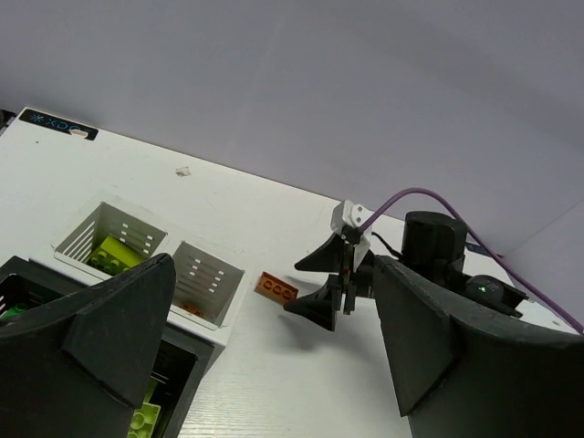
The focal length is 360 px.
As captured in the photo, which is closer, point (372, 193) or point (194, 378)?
point (194, 378)

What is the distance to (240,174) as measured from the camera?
710mm

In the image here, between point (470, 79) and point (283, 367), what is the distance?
560 millimetres

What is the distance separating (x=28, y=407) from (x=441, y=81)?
685 millimetres

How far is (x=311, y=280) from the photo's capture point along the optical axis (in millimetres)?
607

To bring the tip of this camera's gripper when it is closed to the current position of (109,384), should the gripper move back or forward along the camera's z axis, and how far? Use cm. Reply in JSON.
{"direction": "back", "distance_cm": 5.3}

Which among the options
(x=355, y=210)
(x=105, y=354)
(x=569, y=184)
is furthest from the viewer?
(x=569, y=184)

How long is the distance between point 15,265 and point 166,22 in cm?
39.6

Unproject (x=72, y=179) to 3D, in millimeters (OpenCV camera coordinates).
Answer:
(-320, -65, 534)

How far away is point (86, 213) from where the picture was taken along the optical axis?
0.354 metres

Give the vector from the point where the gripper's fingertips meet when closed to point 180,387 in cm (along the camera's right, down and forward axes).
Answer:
(-9.0, 13.4, 17.5)

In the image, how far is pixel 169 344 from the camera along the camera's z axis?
309 millimetres

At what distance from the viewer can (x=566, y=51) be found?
0.584 metres

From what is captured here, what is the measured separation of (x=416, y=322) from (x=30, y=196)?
550 millimetres

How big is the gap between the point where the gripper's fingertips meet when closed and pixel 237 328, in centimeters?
36.9

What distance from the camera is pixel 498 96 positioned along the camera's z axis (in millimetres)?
635

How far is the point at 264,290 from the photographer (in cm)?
54.1

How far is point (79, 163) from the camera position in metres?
0.557

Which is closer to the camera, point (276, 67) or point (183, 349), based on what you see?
point (183, 349)

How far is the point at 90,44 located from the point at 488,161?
0.761 meters

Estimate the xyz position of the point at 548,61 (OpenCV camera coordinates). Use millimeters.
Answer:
(444, -271, 596)

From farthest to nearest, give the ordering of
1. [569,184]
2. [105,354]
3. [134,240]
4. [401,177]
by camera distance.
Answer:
[569,184], [401,177], [134,240], [105,354]

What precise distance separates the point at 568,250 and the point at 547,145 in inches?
11.67

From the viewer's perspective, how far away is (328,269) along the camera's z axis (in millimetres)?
553

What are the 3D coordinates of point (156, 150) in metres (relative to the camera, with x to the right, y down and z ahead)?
(-0.235, -0.132, 0.653)

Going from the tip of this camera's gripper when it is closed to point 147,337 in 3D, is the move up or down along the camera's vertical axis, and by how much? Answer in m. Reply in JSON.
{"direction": "down", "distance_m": 0.022}
